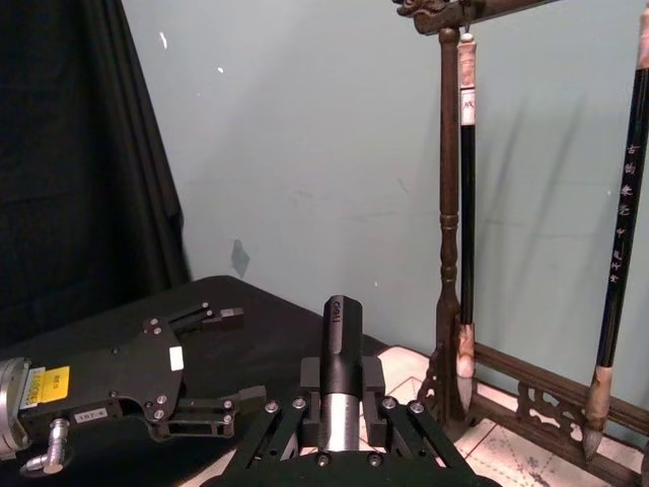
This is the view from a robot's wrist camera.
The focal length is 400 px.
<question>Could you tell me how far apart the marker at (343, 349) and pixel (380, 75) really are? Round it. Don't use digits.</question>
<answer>Thirty-three centimetres.</answer>
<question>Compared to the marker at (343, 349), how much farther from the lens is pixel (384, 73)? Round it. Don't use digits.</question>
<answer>Twenty-four centimetres.</answer>
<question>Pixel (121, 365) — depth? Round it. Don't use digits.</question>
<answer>Twenty-seven centimetres.</answer>
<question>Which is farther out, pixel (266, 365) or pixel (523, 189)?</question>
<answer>Pixel (266, 365).</answer>
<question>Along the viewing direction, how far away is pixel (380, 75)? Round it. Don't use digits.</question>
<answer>Forty-one centimetres.</answer>
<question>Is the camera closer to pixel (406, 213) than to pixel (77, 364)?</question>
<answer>No.</answer>
